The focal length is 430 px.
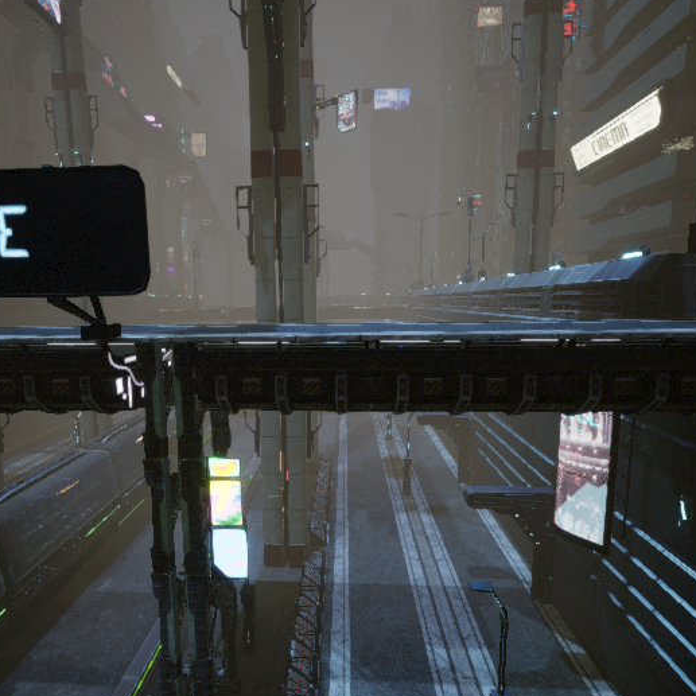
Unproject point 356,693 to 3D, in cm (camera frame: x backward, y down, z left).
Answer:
(-1390, 1139, -22)

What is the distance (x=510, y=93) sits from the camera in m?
57.8

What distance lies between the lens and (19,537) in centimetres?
1630

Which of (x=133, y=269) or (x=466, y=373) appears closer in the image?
(x=133, y=269)

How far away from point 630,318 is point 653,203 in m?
23.4

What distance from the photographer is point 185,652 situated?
15.6 m

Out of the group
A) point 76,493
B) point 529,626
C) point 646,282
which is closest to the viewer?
point 646,282

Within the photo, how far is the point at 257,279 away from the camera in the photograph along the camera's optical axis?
1902cm

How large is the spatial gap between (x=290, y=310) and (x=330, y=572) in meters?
12.5

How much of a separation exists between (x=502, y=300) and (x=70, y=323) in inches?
1763

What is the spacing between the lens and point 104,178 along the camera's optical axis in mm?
6681

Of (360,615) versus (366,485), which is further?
(366,485)

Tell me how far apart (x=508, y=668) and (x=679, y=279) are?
46.4 ft

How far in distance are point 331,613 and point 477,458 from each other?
14972 millimetres

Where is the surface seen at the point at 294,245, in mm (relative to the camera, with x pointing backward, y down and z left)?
(-18859, -4453, 2437)

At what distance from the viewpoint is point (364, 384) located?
31.3ft

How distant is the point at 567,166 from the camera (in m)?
56.4

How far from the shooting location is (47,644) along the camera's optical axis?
1658 centimetres

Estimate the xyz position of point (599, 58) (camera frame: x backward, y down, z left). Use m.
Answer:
(-36.68, -23.02, -19.85)

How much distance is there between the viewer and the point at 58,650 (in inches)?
640

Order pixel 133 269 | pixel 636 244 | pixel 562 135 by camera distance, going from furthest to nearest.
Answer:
pixel 562 135, pixel 636 244, pixel 133 269

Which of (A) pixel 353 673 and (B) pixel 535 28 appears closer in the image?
(A) pixel 353 673

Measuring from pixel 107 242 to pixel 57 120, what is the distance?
98.6ft
